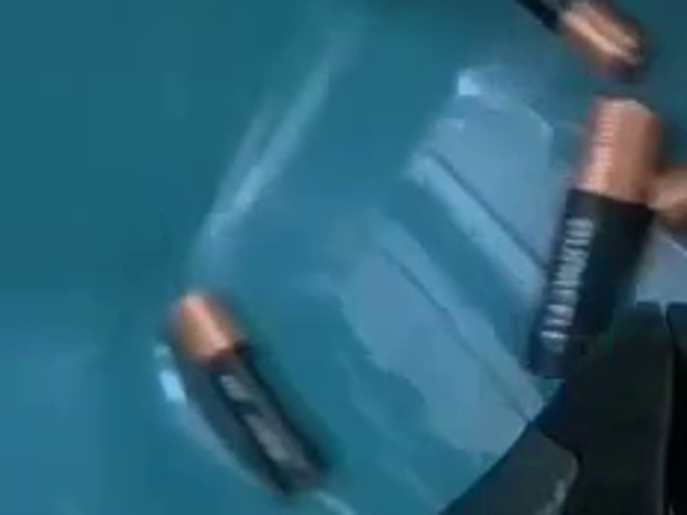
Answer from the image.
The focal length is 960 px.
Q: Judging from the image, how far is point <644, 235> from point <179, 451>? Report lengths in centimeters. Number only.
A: 10.3
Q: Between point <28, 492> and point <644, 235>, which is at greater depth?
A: point <28, 492>
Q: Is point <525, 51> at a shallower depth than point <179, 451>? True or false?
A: True.
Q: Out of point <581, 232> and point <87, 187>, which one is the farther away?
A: point <87, 187>
